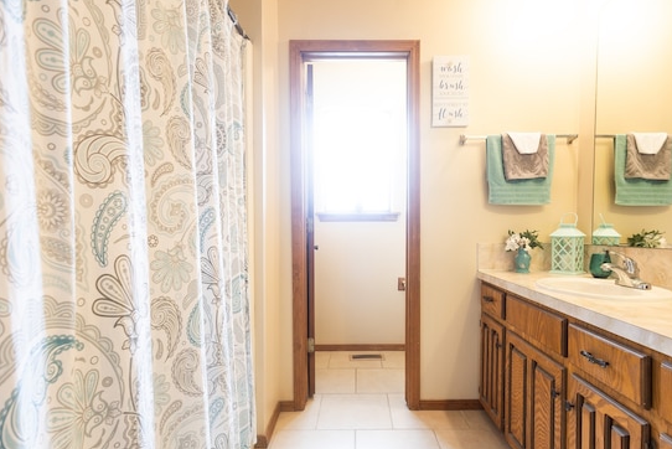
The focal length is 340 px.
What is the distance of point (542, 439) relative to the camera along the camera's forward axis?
1.22 m

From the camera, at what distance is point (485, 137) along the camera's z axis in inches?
77.3

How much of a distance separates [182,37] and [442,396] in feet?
7.01

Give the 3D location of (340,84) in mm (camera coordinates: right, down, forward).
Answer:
(55, -1239, 3078)

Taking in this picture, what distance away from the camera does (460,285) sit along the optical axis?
6.54ft

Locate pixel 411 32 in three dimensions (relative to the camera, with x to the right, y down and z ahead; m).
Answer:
(0.46, -1.14, 2.05)

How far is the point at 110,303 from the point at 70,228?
0.17m

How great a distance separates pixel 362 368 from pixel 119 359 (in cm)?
218

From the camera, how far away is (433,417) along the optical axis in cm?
189

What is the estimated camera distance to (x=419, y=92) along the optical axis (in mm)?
2023

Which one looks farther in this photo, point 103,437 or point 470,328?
point 470,328

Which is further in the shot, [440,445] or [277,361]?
[277,361]

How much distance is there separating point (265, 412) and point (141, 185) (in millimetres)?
1393

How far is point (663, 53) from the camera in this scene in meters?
1.44

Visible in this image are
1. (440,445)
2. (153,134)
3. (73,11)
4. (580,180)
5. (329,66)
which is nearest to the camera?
(73,11)

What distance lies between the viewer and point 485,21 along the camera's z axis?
6.60 ft

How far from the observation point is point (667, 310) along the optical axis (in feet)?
3.14

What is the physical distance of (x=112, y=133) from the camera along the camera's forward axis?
0.73 metres

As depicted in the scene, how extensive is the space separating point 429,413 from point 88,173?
2.03m

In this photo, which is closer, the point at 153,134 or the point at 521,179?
the point at 153,134

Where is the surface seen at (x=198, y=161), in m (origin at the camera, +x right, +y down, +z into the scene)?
(-0.42, -0.19, 1.10)

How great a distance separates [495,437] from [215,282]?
166 cm

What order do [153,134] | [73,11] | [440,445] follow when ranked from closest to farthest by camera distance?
[73,11] < [153,134] < [440,445]
